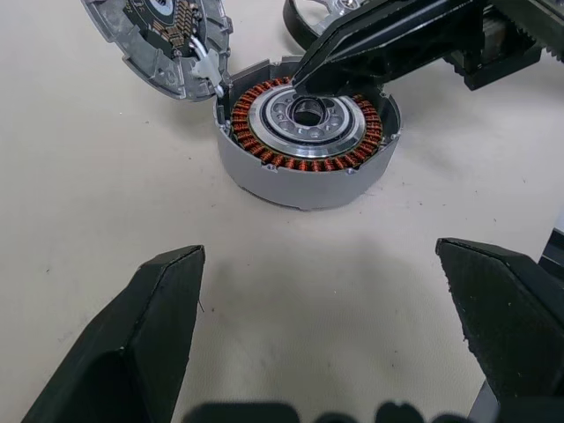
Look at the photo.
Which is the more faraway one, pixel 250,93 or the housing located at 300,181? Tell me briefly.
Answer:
As for pixel 250,93 and the housing located at 300,181, the farther away is pixel 250,93.
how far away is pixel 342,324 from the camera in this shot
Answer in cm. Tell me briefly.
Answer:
The camera is separated from pixel 342,324 by 13.3 centimetres.
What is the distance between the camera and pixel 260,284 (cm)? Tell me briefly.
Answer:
The distance between the lens and pixel 260,284 is 13.9 centimetres.
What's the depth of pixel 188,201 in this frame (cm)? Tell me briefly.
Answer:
The distance between the lens and pixel 188,201 is 15.9 centimetres.
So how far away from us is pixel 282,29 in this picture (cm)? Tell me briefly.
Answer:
The camera is separated from pixel 282,29 by 24.8 centimetres.
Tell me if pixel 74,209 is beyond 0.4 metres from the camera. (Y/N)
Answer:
N
